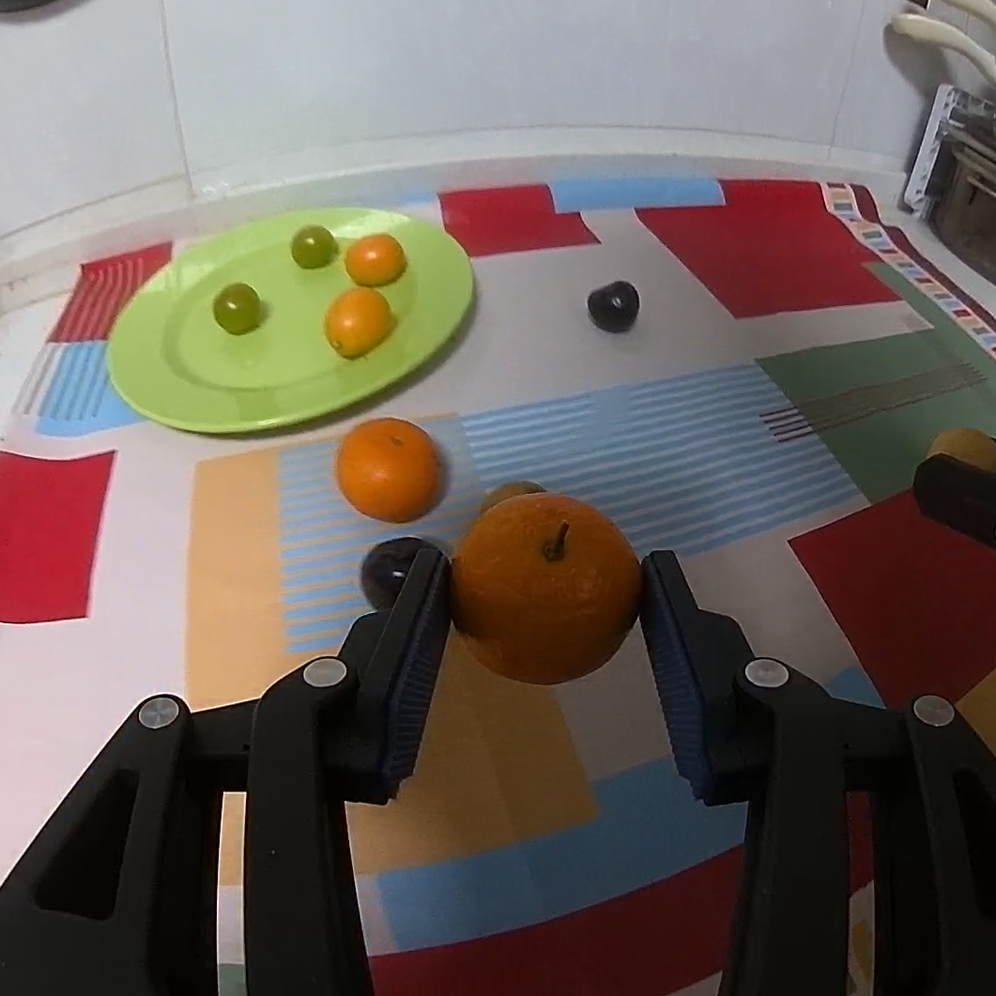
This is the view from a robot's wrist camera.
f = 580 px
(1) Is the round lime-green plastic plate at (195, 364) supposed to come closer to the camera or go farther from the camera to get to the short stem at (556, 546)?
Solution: Closer
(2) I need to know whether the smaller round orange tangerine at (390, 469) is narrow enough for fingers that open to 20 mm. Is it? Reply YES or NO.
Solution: NO
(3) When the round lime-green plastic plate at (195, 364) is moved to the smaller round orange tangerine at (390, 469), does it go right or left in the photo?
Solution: Right
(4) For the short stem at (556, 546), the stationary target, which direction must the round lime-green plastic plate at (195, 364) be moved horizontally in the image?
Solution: Right
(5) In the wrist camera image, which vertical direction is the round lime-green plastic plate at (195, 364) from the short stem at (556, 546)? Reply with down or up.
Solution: Up
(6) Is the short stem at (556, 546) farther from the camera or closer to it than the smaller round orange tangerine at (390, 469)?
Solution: Closer
